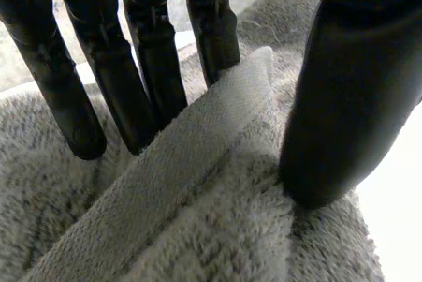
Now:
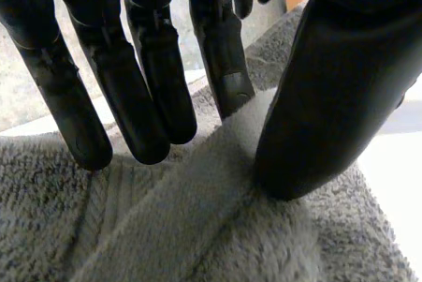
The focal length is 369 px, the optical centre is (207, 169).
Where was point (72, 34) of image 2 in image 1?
out of view
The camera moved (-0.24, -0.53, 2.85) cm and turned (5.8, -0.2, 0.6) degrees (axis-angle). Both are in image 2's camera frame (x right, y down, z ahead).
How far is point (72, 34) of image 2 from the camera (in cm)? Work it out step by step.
In image 1: out of view, so can't triangulate
Depth: about 65.9 cm
